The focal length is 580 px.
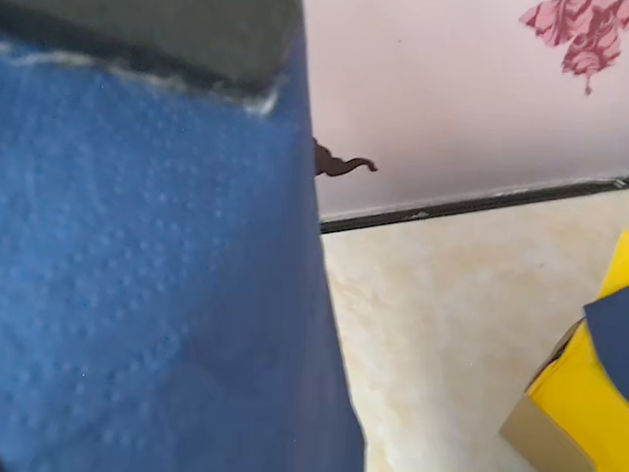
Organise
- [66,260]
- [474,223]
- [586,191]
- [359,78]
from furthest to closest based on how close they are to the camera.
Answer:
[586,191], [474,223], [359,78], [66,260]

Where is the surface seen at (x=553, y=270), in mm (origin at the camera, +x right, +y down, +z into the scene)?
(225, 31, 598)

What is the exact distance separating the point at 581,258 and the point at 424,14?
10.68 inches

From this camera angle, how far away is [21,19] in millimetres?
59

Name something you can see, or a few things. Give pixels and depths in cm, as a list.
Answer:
- dark blue napkin [109, 278]: 5.7 cm

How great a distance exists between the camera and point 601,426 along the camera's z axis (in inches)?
17.85

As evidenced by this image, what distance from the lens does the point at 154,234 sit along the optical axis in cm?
6.2

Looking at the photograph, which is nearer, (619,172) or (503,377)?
(503,377)

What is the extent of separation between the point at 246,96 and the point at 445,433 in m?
0.445

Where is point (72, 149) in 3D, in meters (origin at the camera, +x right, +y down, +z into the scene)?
(-0.027, -0.009, 0.060)

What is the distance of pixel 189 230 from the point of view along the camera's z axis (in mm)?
65

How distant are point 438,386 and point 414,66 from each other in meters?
0.284

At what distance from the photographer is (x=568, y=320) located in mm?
560

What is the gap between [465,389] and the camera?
50.3cm

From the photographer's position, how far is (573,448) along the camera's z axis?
0.426 m

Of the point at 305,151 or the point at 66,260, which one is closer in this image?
the point at 66,260

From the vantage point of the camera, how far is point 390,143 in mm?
643
